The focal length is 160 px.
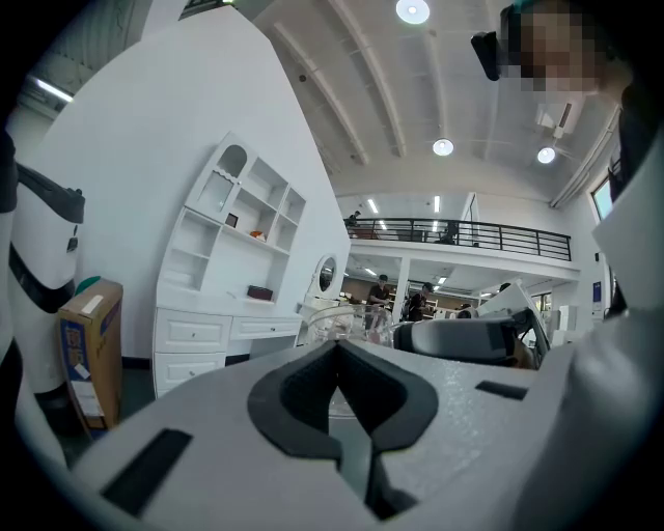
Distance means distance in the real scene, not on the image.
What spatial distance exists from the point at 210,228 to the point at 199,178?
0.439 meters

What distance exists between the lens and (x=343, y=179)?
425.4cm

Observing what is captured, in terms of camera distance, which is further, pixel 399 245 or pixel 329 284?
pixel 399 245

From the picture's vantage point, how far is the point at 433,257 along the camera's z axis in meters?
3.795

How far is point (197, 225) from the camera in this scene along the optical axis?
3.232 ft

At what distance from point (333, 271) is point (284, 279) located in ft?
4.235

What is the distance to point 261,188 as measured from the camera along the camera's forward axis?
1389 mm

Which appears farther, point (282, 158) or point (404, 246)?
point (404, 246)

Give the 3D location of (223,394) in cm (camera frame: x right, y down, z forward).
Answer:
(-4.4, 5.2, 4.4)

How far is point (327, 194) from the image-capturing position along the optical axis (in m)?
2.304

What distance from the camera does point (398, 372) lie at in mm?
62

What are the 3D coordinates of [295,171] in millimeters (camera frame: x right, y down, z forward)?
(-457, -1106, 1671)

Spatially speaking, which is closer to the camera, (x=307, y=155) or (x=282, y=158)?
(x=282, y=158)

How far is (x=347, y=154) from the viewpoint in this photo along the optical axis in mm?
3976

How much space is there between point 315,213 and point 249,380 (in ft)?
7.306

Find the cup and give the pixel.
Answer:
(342, 325)

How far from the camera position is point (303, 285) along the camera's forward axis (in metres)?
2.104

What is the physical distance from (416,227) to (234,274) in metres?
4.623
